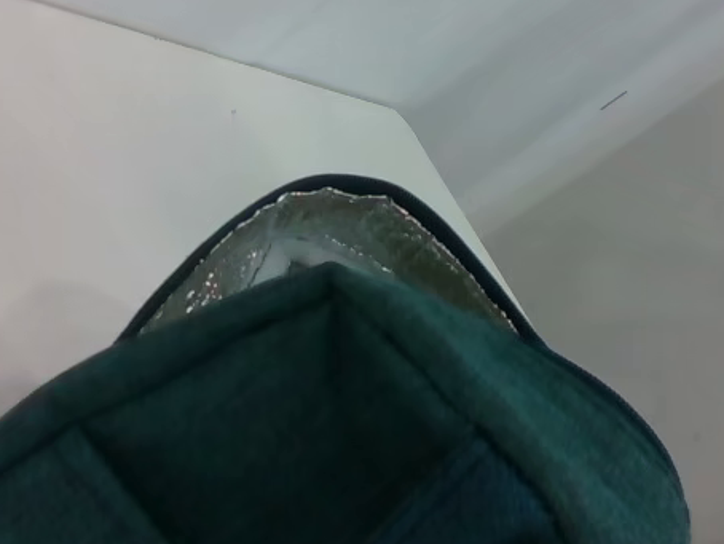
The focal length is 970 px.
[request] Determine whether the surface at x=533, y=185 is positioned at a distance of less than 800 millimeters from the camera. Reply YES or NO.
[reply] NO
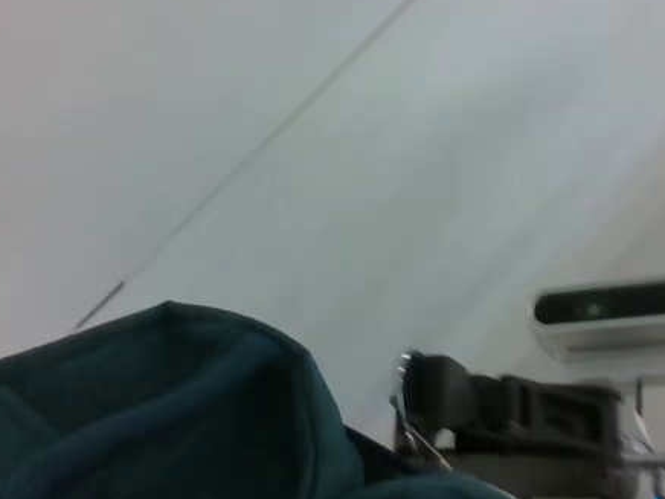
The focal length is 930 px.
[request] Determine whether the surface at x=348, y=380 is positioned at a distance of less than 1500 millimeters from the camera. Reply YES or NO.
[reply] YES
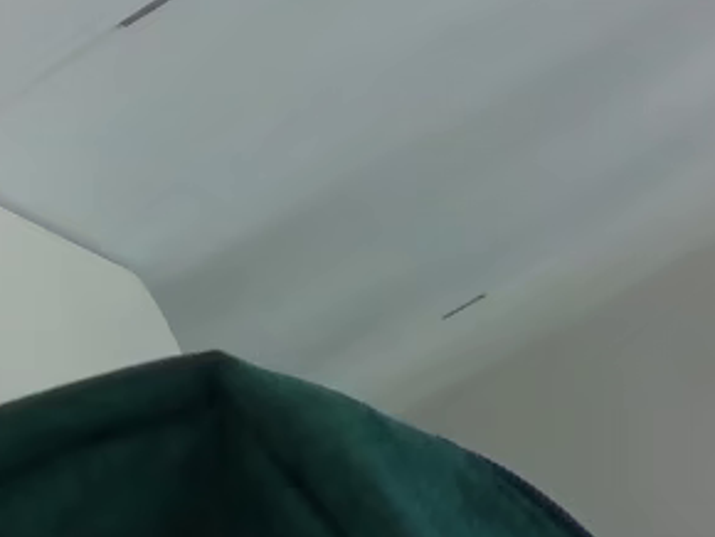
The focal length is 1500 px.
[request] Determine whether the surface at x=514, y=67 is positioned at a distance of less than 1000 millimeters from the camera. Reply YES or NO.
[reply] YES
